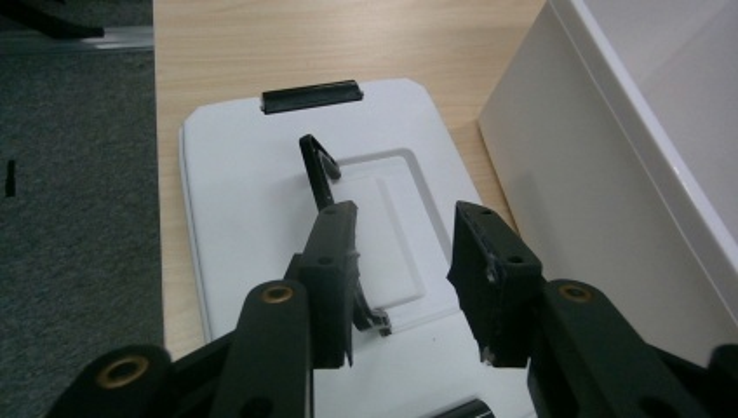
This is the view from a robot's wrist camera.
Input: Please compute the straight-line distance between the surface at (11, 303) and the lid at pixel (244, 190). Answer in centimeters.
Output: 86.7 centimeters.
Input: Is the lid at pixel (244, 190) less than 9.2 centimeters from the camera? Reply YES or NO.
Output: NO.
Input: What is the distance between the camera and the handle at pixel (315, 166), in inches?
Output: 7.5 inches.
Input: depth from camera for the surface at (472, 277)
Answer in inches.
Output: 3.5 inches.
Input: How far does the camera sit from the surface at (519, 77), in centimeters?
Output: 24.6 centimeters.
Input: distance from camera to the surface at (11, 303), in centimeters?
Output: 75.9 centimeters.
